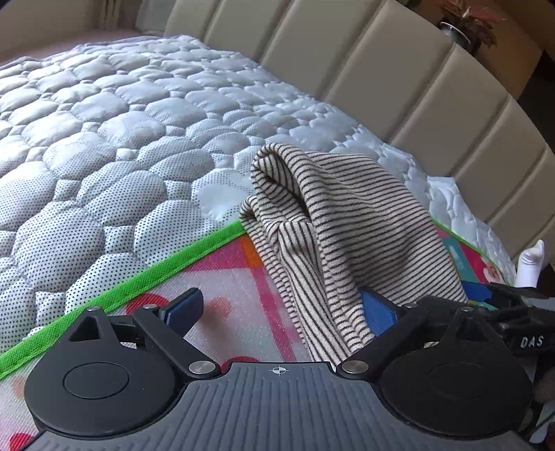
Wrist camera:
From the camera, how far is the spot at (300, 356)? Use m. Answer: That's 0.151 m.
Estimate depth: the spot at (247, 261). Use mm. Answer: Around 184 mm.
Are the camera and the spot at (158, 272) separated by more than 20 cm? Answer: nope
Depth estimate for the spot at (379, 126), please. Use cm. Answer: About 53.9 cm.
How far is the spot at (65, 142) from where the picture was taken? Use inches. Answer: Roughly 7.0 in from the viewpoint.
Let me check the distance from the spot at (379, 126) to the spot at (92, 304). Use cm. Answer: Straight line: 61.2 cm.
